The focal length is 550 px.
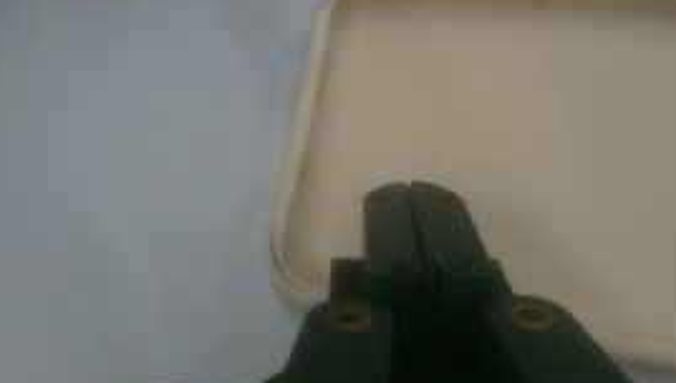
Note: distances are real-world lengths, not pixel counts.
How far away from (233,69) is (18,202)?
0.218 ft

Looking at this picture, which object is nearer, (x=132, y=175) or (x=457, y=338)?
(x=457, y=338)

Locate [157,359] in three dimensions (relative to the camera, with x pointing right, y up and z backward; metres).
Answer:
(-0.041, -0.039, -0.128)

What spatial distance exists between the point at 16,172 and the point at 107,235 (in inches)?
1.35

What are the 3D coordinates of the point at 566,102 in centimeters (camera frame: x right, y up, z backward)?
(5.4, 2.1, -12.6)

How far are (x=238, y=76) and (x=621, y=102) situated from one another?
0.310ft

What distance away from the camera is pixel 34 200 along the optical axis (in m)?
0.146

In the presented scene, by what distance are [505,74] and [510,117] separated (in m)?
0.011

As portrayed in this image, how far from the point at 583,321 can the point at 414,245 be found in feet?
0.174

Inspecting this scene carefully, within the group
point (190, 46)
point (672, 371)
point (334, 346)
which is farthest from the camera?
point (190, 46)

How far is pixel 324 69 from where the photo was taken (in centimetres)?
14.1

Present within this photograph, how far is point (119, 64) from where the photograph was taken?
154 mm

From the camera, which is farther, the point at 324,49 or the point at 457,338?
the point at 324,49

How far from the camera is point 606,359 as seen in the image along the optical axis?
61 mm

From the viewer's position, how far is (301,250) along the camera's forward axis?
0.421 feet

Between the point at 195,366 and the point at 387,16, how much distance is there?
0.098 meters

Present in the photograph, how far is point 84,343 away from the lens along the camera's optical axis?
5.21 inches

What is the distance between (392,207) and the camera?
95 mm

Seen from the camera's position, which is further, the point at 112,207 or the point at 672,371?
the point at 112,207

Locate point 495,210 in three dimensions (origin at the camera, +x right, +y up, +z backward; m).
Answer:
(0.036, -0.004, -0.122)

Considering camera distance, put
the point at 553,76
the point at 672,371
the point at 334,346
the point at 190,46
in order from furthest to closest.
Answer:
the point at 190,46
the point at 553,76
the point at 672,371
the point at 334,346

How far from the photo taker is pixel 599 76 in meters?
0.126

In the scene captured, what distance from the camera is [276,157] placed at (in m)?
0.137
